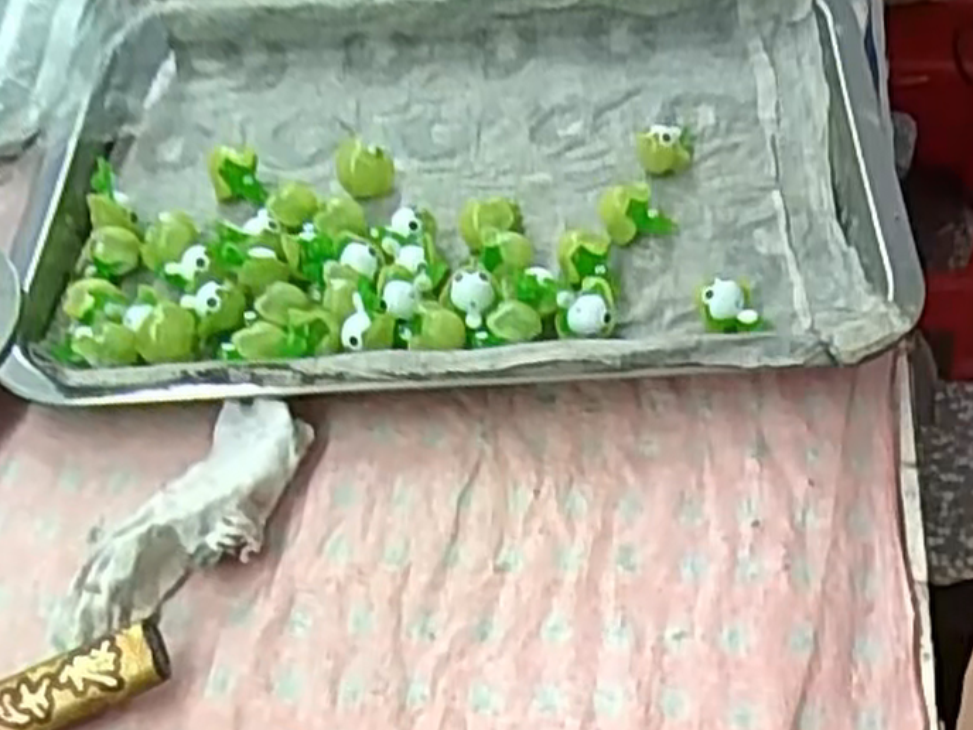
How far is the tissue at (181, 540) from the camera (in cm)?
33.7
